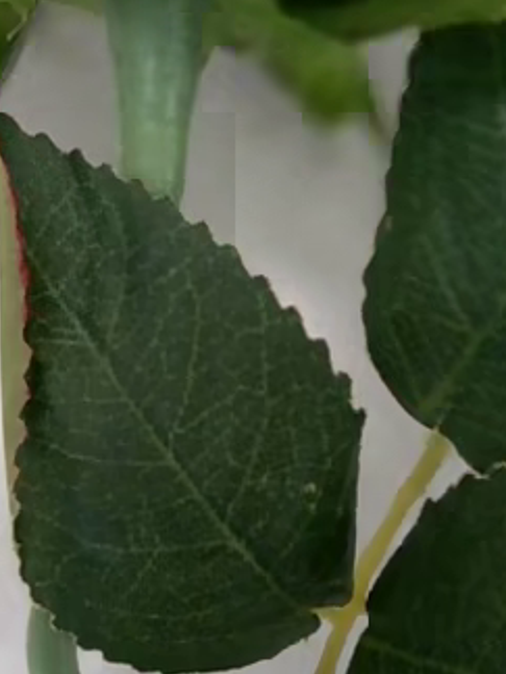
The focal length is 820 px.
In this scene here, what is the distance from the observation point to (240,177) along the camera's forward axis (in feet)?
0.368

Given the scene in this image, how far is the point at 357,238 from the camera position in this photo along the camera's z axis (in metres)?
0.114

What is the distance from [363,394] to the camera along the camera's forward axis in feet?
0.383

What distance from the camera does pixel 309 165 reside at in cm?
11.2

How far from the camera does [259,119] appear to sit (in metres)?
0.111

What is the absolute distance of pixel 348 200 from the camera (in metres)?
0.113
